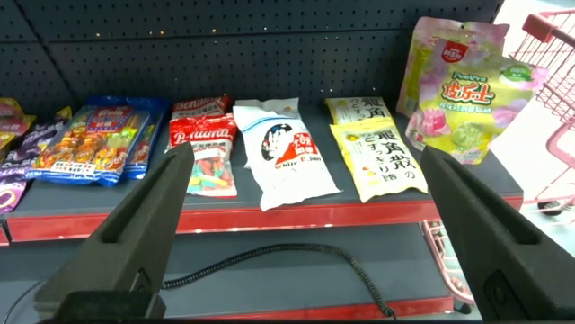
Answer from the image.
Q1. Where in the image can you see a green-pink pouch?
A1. x=458, y=85

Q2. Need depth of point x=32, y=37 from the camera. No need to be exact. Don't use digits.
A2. fifty-two centimetres

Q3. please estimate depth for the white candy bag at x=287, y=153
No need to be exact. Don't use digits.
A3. forty-eight centimetres

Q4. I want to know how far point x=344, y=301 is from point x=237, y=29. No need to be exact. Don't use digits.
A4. sixty-four centimetres

